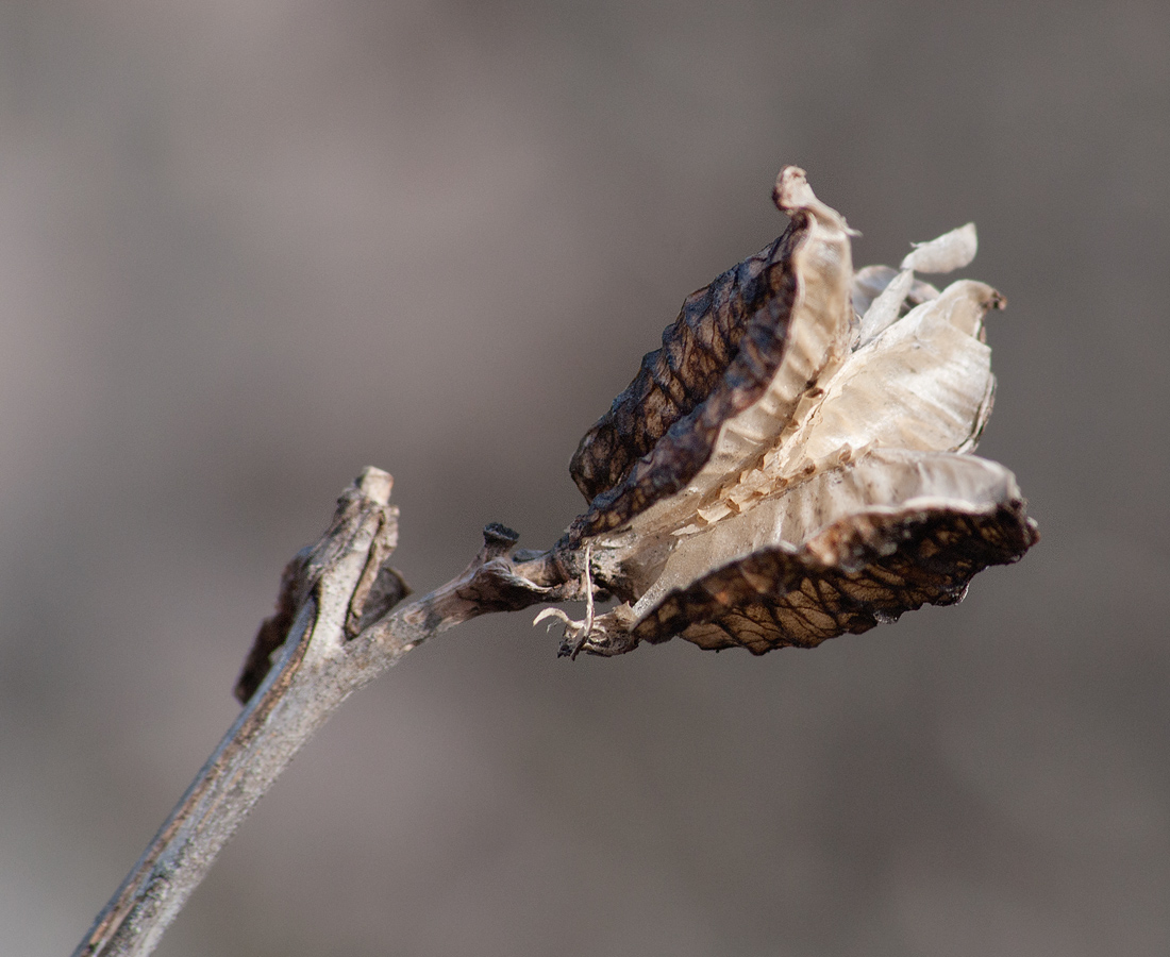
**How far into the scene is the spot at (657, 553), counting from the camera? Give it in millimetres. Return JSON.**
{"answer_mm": 57}

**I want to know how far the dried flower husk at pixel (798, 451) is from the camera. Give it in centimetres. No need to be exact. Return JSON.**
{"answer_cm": 5}

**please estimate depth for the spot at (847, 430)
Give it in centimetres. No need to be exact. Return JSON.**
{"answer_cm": 6}

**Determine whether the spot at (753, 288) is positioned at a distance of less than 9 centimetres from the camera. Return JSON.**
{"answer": true}

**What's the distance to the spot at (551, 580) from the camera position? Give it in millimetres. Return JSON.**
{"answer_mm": 58}

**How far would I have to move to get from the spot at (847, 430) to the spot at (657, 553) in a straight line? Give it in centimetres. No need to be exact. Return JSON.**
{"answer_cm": 1}

